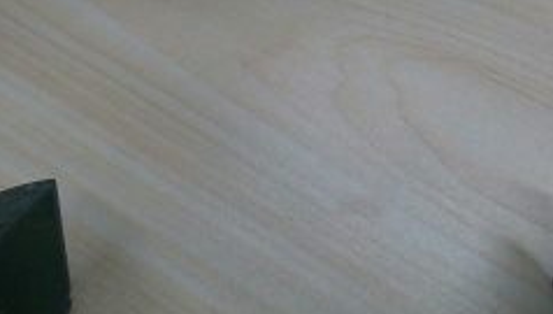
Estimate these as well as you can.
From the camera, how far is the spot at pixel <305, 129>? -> 11.1 cm
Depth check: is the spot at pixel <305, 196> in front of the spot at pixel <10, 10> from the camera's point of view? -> Yes
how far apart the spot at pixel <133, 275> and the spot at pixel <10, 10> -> 7.8 cm
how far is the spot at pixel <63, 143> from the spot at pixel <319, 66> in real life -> 6.0 cm
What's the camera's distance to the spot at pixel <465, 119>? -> 11.3 cm
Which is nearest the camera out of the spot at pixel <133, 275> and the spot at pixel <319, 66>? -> The spot at pixel <133, 275>
